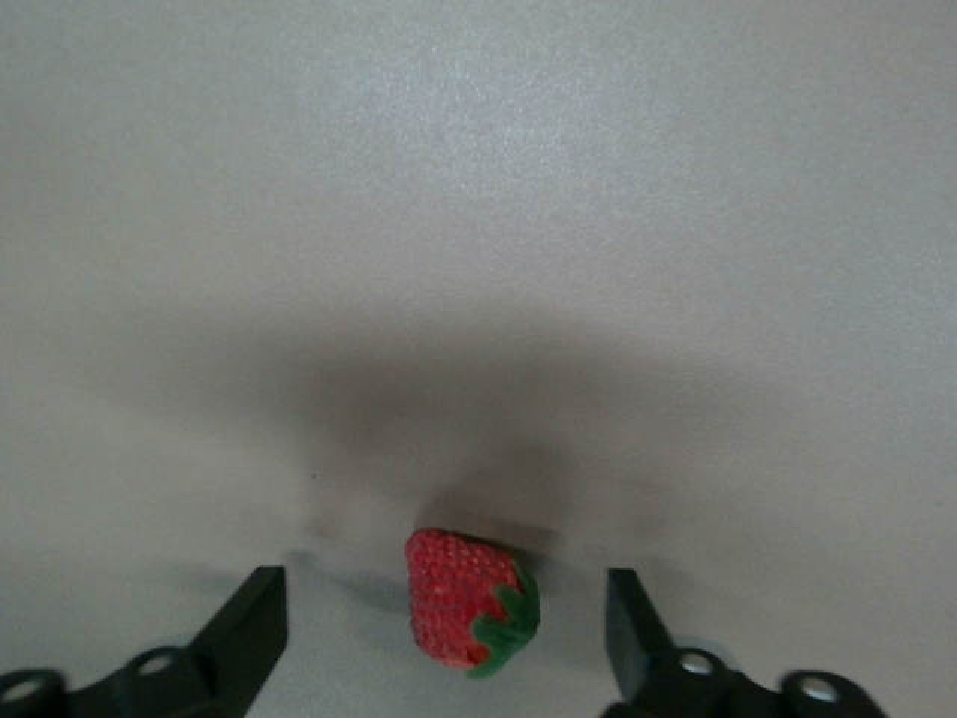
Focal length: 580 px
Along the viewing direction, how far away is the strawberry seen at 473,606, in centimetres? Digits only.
13.4

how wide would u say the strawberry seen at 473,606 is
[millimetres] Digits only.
31

